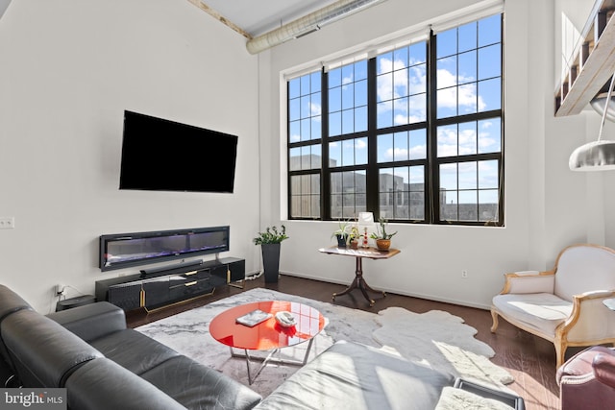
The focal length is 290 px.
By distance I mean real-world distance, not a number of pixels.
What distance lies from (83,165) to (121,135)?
575mm

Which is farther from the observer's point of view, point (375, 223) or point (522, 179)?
point (375, 223)

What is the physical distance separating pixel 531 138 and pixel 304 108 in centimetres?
351

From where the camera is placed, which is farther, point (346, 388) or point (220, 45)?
point (220, 45)

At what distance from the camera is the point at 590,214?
297cm

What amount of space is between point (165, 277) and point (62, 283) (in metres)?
1.00

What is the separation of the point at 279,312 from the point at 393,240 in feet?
7.88

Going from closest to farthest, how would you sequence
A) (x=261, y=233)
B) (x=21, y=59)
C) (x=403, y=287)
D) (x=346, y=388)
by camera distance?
(x=346, y=388) → (x=21, y=59) → (x=403, y=287) → (x=261, y=233)

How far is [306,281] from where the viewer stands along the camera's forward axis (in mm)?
4945

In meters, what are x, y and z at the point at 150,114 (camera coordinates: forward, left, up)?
(3.91, 2.10, 1.21)

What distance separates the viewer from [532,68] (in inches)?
130

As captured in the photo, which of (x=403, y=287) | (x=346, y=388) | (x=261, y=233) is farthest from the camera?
(x=261, y=233)

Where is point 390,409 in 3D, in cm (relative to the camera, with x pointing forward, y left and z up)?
(128, -36, -90)

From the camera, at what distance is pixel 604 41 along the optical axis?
1628 mm

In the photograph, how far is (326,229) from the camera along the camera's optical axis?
4.93 metres

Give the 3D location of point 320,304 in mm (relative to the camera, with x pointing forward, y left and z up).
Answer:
(3756, -166, -1282)

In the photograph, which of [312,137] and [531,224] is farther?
[312,137]

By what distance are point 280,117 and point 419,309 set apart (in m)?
3.93

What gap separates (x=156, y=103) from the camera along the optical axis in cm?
396

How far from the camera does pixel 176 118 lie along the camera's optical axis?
4199 mm

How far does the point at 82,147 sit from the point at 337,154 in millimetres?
3528

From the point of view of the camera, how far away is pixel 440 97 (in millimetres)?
4070

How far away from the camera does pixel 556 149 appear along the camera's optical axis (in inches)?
121
